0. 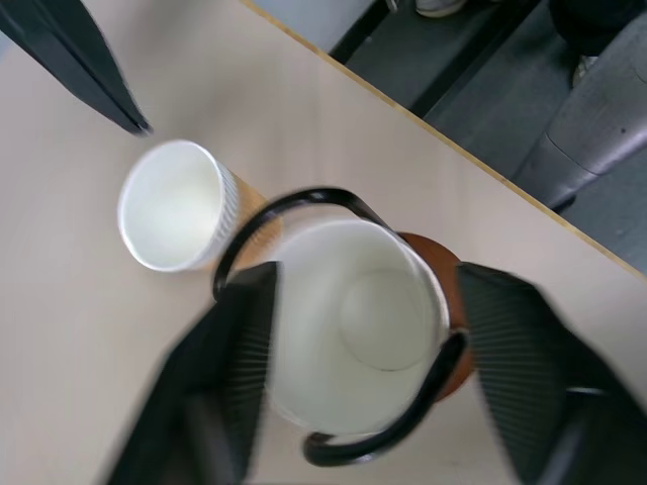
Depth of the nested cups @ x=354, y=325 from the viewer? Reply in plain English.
Its depth is about 23.8 cm.

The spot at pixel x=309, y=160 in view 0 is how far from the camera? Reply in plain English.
Estimated at 28.8 cm.

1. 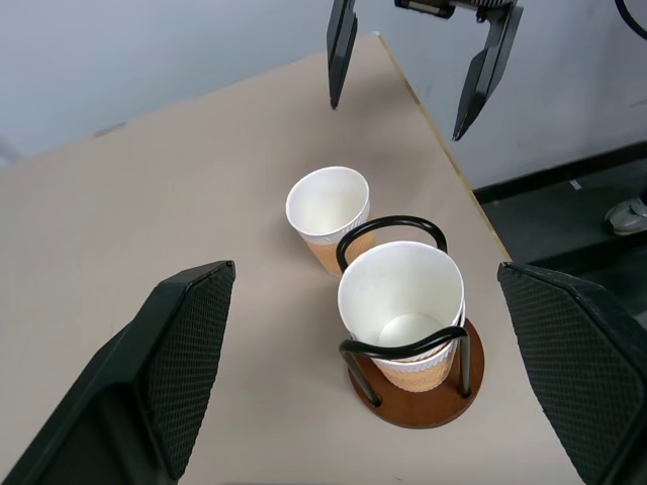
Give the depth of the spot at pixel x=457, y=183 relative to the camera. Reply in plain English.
Roughly 41.1 cm.

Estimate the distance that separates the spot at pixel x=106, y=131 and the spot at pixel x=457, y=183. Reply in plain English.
My estimate is 59.5 cm.

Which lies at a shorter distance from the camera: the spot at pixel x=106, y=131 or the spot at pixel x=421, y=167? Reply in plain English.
The spot at pixel x=421, y=167, I think.

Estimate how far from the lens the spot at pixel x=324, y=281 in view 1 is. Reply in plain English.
It's 38.3 cm away.

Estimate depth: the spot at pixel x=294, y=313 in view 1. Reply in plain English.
Roughly 37.2 cm.

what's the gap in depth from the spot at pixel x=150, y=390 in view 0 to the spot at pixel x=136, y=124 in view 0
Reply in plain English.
Depth difference is 4.6 cm.

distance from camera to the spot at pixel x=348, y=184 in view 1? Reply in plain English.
Depth: 35.2 cm.

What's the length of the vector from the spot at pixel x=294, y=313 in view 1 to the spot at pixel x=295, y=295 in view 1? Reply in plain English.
Straight line: 1.8 cm.

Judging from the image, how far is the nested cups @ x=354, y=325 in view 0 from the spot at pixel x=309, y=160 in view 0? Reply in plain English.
approx 12.3 cm

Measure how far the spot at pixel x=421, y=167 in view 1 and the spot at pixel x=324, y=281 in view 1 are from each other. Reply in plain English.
I'd say 16.8 cm.

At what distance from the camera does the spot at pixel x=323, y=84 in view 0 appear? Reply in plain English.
Estimated at 29.5 cm.

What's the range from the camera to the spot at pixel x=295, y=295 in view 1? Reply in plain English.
That's 38.2 cm.

